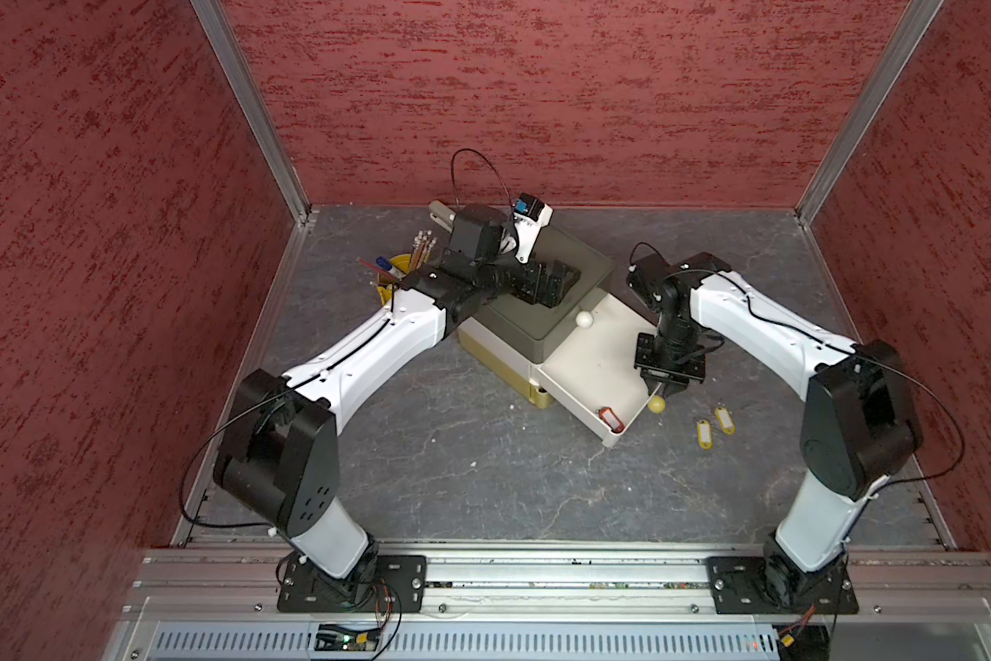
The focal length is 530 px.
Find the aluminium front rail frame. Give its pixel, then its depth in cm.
(923, 588), 77.5 cm
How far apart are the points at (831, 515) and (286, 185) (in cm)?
114.7
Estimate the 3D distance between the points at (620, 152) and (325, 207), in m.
0.691
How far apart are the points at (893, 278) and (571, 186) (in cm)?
66.2
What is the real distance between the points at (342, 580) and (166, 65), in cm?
78.3
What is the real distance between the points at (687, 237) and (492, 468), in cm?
65.8
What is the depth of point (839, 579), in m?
0.760
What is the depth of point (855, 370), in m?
0.518
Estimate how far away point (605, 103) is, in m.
1.049
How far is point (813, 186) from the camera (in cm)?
119.7
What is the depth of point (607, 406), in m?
0.856
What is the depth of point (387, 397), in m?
0.941
